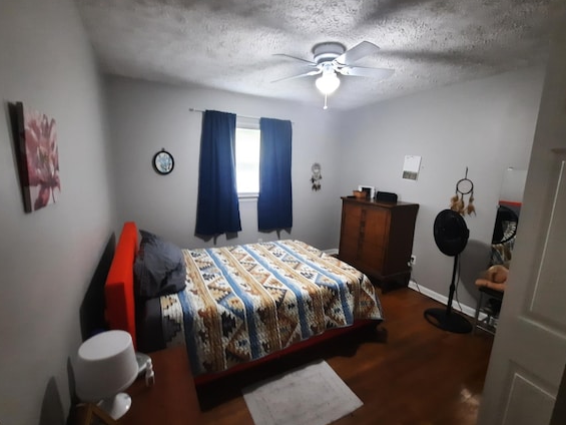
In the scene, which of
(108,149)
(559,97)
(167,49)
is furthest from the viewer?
(108,149)

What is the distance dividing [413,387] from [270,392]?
3.56 ft

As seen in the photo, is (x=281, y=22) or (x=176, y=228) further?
(x=176, y=228)

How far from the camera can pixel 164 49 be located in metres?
2.14

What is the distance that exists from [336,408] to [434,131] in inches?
123

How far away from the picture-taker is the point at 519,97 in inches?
96.5

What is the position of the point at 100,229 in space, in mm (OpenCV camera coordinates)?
(-1486, 132, 1973)

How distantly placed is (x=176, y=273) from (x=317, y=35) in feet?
6.96

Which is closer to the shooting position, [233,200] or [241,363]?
[241,363]

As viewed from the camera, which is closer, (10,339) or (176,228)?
(10,339)

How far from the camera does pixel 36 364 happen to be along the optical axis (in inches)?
30.1

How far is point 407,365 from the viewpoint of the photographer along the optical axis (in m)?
2.14

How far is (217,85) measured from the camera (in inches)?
123

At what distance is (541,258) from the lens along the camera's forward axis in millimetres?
1047

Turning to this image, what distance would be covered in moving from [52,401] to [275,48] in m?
2.50

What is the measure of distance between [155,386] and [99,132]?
2165mm

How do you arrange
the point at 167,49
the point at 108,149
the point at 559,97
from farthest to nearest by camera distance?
the point at 108,149, the point at 167,49, the point at 559,97

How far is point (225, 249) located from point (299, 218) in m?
1.65

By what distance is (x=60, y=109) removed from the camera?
1.16 metres

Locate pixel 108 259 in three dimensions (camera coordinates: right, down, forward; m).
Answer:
(-1.62, 0.43, 2.26)

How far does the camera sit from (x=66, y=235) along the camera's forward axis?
113 centimetres

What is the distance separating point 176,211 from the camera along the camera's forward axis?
340 centimetres

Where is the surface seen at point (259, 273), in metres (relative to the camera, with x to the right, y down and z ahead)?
(-0.23, 0.58, 2.40)
